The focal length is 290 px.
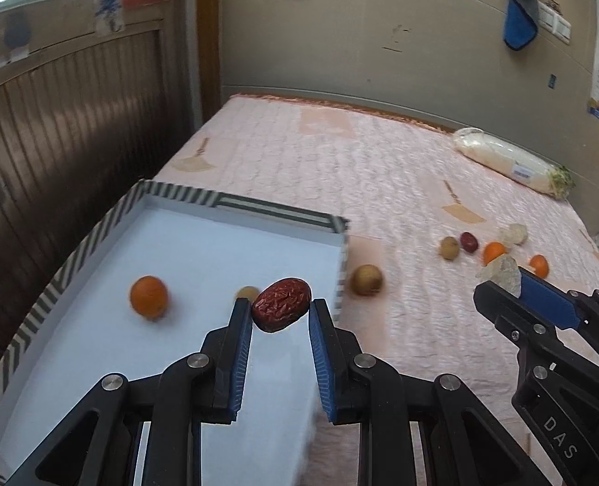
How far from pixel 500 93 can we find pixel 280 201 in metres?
0.799

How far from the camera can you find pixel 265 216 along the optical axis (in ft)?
0.885

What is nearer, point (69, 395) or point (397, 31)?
point (69, 395)

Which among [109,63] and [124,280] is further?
[109,63]

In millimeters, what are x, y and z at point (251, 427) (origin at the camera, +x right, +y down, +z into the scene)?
(-29, 120, 155)

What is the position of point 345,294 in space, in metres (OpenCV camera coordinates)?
(0.040, 0.044, 0.241)

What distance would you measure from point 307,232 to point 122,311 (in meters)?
0.182

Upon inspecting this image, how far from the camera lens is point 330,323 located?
3.97 inches

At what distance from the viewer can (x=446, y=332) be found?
221mm

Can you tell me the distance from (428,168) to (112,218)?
45.7 cm

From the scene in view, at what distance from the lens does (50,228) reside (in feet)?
0.939

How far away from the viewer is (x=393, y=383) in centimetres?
7.0

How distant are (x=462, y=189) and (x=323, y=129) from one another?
0.264m

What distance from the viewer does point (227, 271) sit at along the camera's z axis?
0.243 meters

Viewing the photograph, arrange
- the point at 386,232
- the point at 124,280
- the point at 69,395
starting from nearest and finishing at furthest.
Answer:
the point at 69,395 < the point at 124,280 < the point at 386,232

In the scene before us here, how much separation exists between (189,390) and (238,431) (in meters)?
0.120

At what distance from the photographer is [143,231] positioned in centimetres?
26.2

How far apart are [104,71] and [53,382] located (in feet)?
1.467

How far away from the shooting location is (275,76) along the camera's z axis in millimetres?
689

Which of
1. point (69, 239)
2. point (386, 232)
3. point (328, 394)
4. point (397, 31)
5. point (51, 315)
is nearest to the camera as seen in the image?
point (328, 394)

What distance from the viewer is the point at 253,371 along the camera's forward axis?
18.3cm

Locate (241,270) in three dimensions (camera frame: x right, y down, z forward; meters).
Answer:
(-0.050, 0.024, 0.244)
